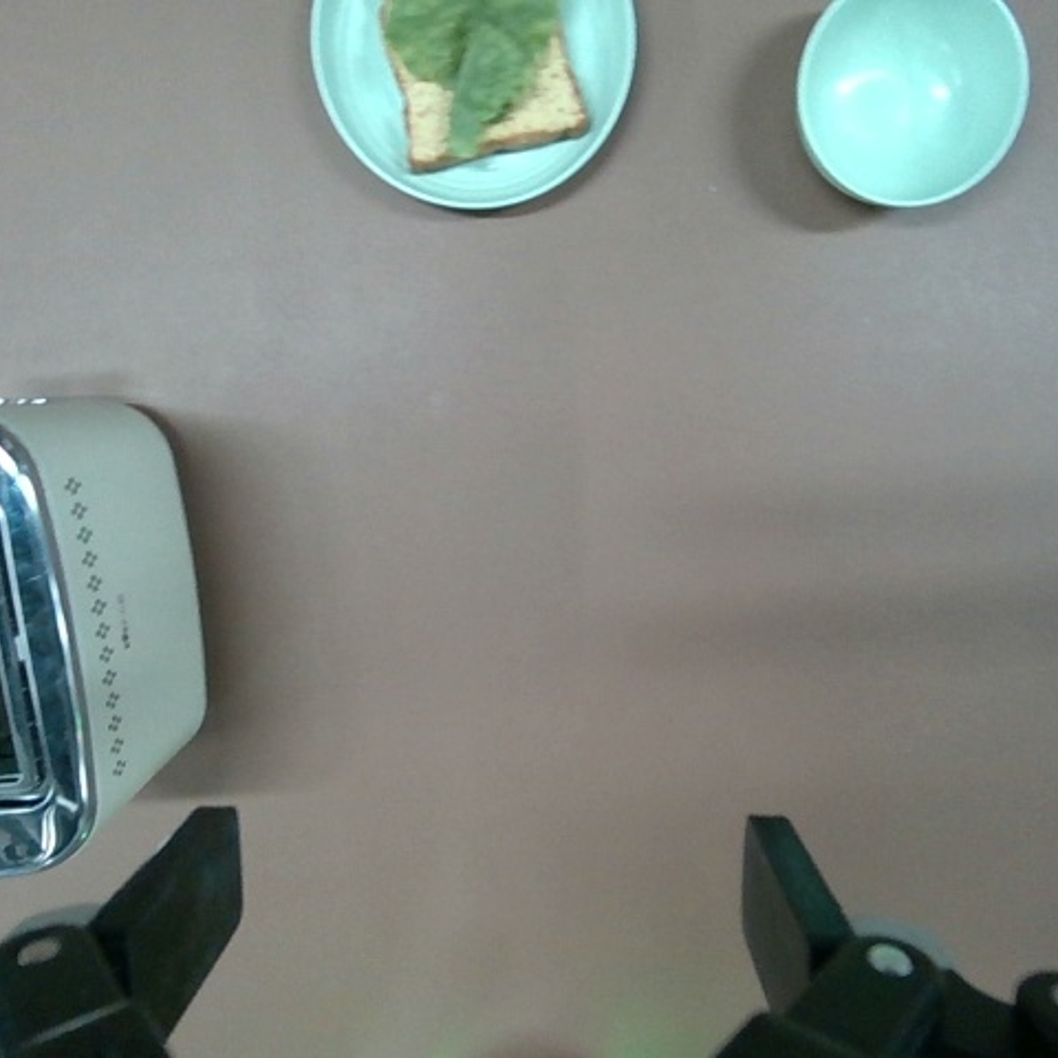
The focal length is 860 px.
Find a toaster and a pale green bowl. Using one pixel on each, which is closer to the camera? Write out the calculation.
Toaster: pixel (1, 629), depth: about 42.5 cm
Pale green bowl: pixel (913, 100), depth: about 53.8 cm
Compare the depths: 42.5 < 53.8
Closer: toaster
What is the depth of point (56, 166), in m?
0.554
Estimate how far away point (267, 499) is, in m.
0.592
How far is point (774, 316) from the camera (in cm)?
57.3
